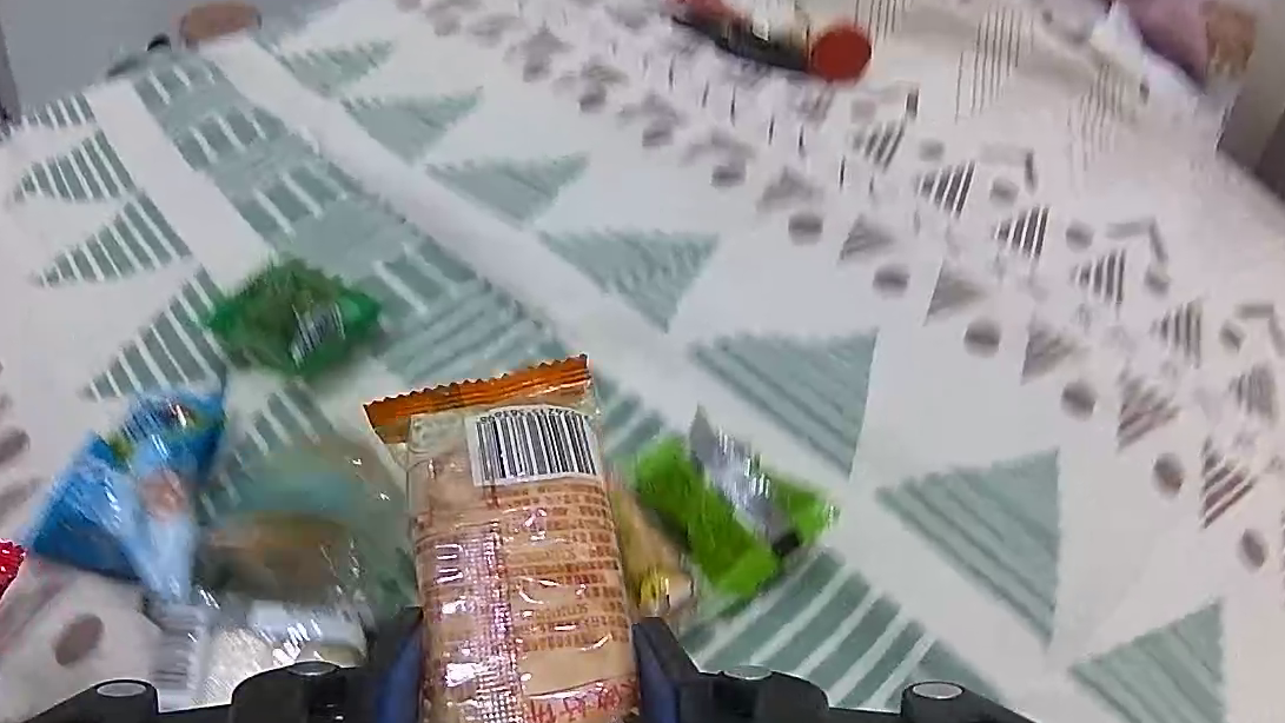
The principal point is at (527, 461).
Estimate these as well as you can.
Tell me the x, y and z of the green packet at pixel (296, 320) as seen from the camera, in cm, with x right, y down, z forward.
(-8.1, -3.3, 29.2)
